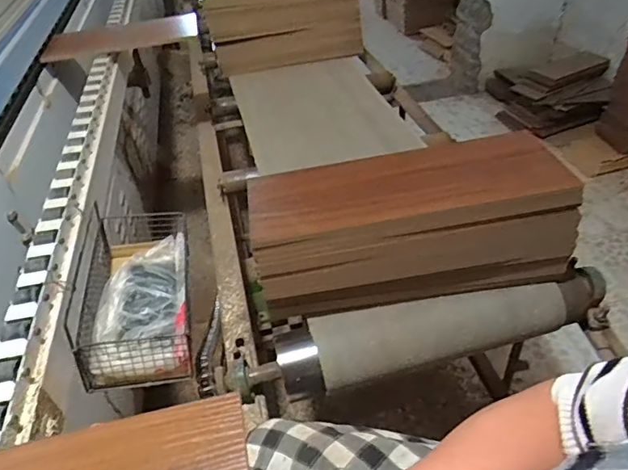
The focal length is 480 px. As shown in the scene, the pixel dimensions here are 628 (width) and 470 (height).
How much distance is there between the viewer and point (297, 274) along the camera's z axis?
27.41 inches

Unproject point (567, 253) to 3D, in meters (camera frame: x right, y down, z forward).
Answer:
(0.394, 0.028, 0.744)

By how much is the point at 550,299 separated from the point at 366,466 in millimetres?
437

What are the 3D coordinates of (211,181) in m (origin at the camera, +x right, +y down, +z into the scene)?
(-0.264, -0.138, 1.222)

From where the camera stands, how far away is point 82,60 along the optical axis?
127.9cm

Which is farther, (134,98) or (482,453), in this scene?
(134,98)

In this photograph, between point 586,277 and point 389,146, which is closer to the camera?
point 586,277

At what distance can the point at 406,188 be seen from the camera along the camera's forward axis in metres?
0.72

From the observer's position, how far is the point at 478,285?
767 mm

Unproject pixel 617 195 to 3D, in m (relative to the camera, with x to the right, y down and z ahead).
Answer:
(1.513, -0.199, 2.391)

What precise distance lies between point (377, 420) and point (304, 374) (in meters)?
0.81

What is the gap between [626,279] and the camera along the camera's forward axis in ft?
5.98

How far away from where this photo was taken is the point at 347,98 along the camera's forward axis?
130.2 cm

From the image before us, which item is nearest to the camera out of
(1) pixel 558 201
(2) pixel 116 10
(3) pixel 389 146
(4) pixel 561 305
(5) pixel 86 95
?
(1) pixel 558 201

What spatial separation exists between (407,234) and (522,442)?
34.5cm

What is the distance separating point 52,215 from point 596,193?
98.34 inches

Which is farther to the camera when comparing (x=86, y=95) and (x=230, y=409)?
(x=86, y=95)

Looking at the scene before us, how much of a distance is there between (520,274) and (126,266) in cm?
62.8

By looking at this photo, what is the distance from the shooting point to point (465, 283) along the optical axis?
760 millimetres

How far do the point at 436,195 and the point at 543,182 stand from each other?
154 millimetres

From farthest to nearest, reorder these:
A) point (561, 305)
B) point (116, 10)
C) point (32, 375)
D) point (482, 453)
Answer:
point (116, 10) → point (561, 305) → point (32, 375) → point (482, 453)

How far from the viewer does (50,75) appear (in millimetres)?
1139

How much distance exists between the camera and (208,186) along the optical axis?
1.23m
